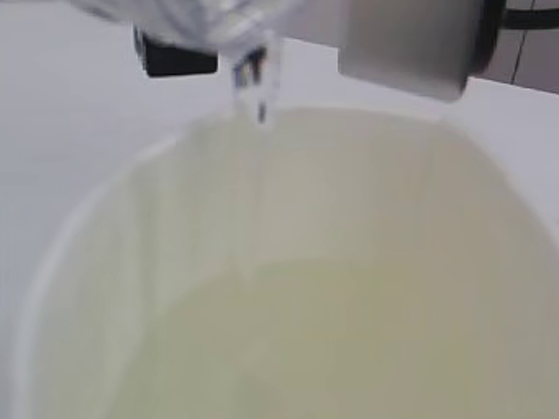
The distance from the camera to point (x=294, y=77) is 56.6 centimeters.
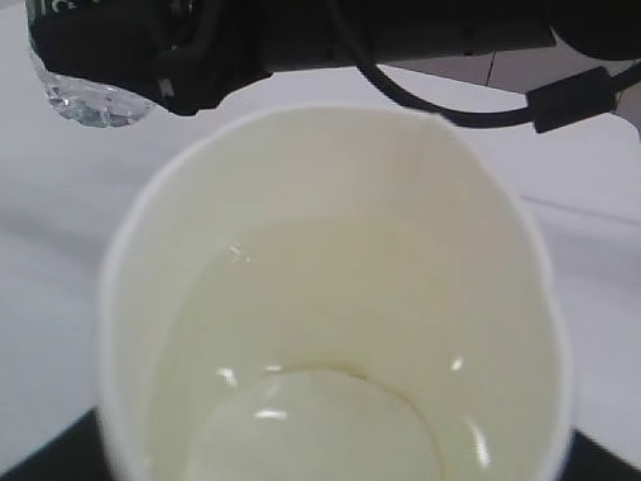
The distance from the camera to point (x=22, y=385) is 24.7 centimeters.
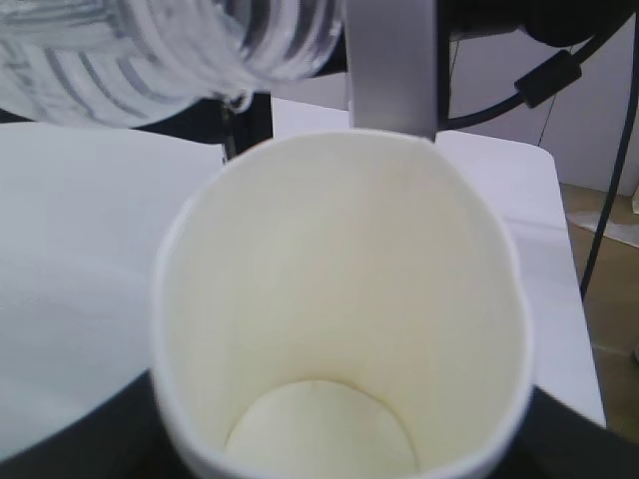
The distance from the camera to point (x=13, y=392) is 22.7 centimeters.
